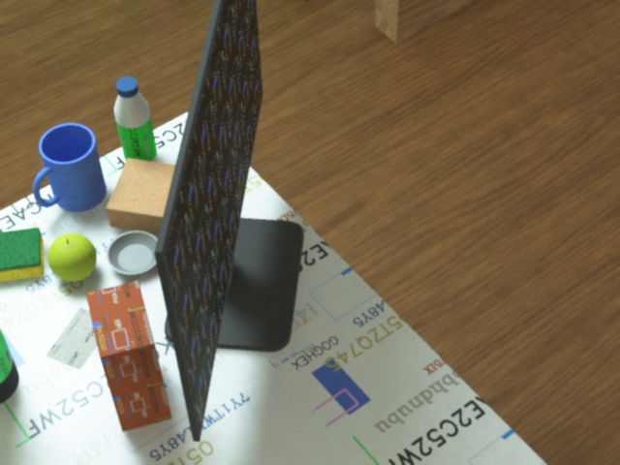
The distance between the camera and the bowl at x=132, y=252 comes out to 1.57 meters.
The card at x=75, y=341 and the mug at x=72, y=177 sit about 0.24 meters from each other.
Comparing the spot at x=280, y=242 and the spot at x=299, y=199, the more distant object is the spot at x=299, y=199.
Of the two, the box at x=129, y=355 and the card at x=75, y=341, the farther is the card.
Between the spot at x=341, y=245 and the spot at x=139, y=142, the one lying at greater depth is the spot at x=341, y=245.
Relative to the camera, the mug at x=72, y=177 sits at a depth of 1.57 meters.
